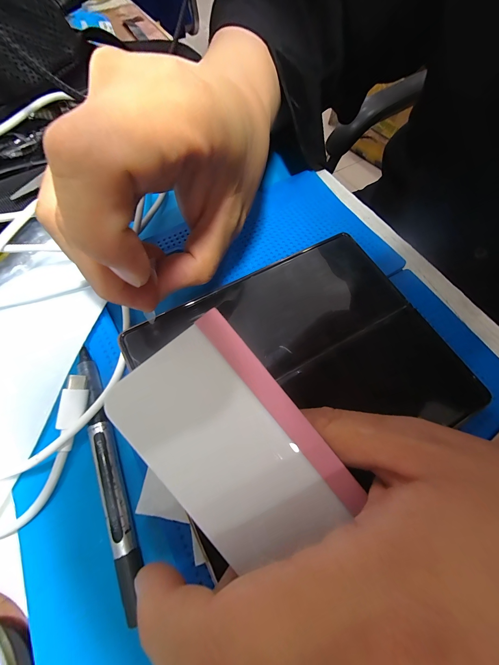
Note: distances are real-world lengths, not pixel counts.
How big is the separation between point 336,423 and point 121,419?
7.6cm

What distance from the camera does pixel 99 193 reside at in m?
0.066

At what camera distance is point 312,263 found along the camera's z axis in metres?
0.160

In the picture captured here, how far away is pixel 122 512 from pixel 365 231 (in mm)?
215

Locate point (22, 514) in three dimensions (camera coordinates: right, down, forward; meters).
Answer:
(-0.099, 0.079, 0.114)

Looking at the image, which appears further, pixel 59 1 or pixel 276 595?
pixel 59 1

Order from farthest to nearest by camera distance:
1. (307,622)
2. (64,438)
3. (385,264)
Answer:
(385,264) → (64,438) → (307,622)

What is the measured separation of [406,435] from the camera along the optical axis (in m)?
0.089

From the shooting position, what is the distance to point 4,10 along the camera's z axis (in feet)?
0.620

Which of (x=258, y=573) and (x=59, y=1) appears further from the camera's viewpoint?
(x=59, y=1)

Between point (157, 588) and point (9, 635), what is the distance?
77 mm

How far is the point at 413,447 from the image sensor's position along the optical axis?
8.4cm

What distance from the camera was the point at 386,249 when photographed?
17.9 centimetres

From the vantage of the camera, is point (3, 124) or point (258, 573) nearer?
point (258, 573)

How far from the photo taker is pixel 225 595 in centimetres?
6.5

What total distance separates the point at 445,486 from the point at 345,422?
0.111 ft

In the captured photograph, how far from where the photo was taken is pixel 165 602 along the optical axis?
2.79 inches

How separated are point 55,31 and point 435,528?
1.246 feet

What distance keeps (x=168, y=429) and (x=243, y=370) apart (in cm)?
3.2

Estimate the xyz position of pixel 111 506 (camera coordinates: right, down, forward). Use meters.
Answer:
(-0.059, 0.074, 0.112)

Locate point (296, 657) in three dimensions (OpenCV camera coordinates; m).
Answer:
(0.010, 0.067, 0.054)

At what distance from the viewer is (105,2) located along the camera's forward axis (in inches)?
14.04

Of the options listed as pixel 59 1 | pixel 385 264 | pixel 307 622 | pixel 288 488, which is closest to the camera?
pixel 307 622
